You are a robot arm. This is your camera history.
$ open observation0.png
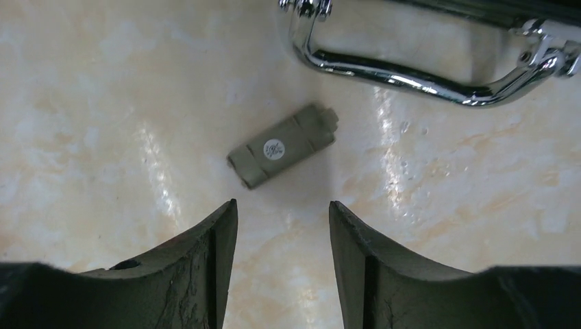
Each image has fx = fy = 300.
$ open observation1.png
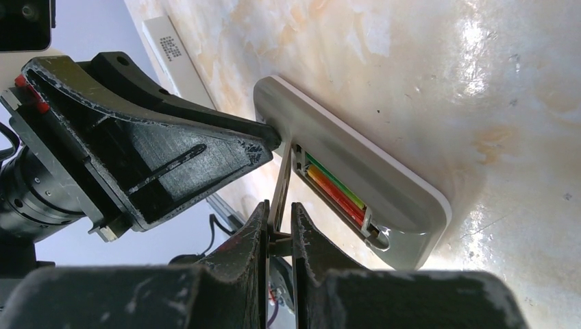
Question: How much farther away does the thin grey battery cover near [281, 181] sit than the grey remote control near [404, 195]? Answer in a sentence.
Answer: Relative to the camera, the thin grey battery cover near [281, 181] is deeper than the grey remote control near [404, 195] by 40 mm.

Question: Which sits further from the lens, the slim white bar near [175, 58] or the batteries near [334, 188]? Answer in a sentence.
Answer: Comparing the batteries near [334, 188] with the slim white bar near [175, 58], the object at greater depth is the slim white bar.

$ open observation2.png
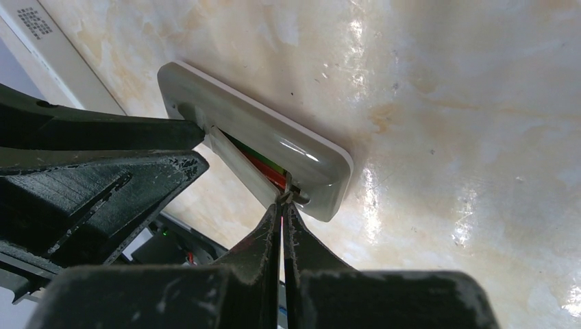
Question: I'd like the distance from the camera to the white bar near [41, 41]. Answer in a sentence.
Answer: Relative to the camera, the white bar near [41, 41] sits at a depth of 264 mm.

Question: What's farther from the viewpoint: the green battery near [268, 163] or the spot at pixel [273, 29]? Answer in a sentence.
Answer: From the camera's viewpoint, the farther of the green battery near [268, 163] and the spot at pixel [273, 29] is the green battery near [268, 163].

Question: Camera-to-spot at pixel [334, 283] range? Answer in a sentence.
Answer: The distance between the camera and the spot at pixel [334, 283] comes out to 33 mm.

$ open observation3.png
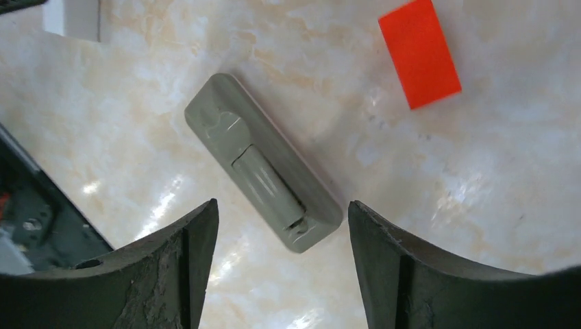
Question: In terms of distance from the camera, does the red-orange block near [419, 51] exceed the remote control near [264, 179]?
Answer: no

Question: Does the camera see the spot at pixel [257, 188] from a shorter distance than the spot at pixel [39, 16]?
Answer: yes

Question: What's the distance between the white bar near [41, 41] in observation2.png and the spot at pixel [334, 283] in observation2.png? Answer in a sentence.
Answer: Between the white bar near [41, 41] in observation2.png and the spot at pixel [334, 283] in observation2.png, the distance is 349 mm.

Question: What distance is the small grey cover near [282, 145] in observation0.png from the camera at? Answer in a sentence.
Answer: Judging by eye, the small grey cover near [282, 145] in observation0.png is 158 mm from the camera.

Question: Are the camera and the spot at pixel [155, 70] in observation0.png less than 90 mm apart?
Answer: no

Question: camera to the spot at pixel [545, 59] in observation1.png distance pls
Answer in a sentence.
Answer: Relative to the camera, the spot at pixel [545, 59] in observation1.png sits at a depth of 73 mm.

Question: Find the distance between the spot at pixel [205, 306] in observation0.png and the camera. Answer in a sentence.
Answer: In camera coordinates, the spot at pixel [205, 306] in observation0.png has a depth of 92 mm.

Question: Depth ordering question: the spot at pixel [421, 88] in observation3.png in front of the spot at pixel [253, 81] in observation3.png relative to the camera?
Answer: yes

